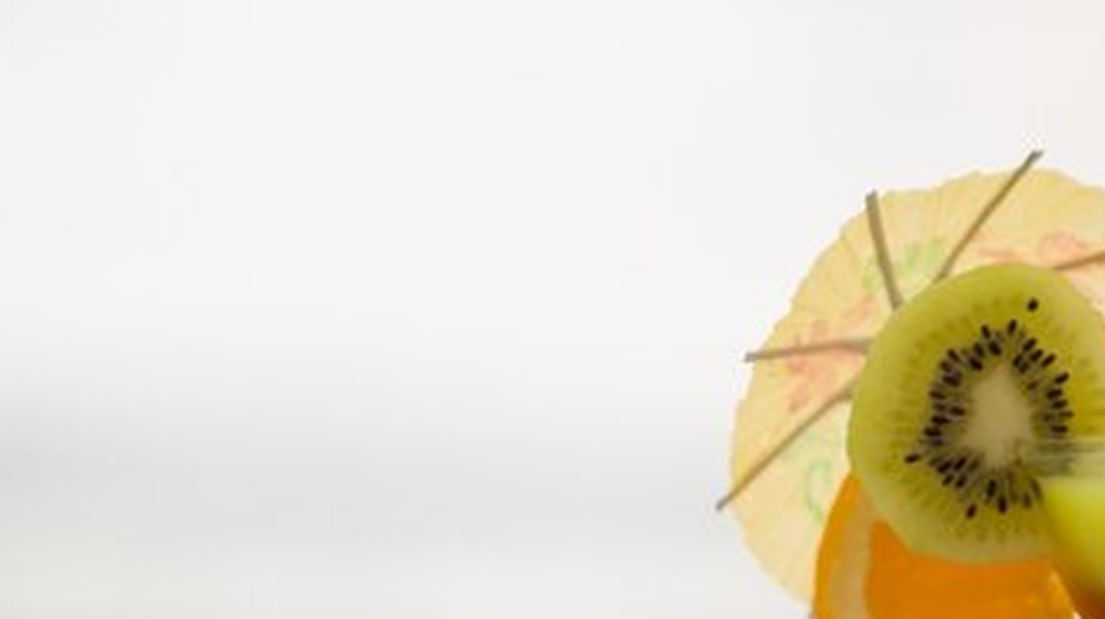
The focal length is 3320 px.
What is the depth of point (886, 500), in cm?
48.8
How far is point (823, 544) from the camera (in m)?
0.500
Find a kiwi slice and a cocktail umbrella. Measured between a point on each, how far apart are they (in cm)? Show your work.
Kiwi slice: at (980, 407), depth ~ 48.6 cm
Cocktail umbrella: at (886, 281), depth ~ 49.9 cm
Gap across the image ~ 2.3 cm
Depth gap = 49.9 - 48.6 = 1.3 cm
Distance = sqrt(gap across the image**2 + depth gap**2) = sqrt(2.3**2 + 1.3**2) = 2.6 cm
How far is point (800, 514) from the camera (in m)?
0.511
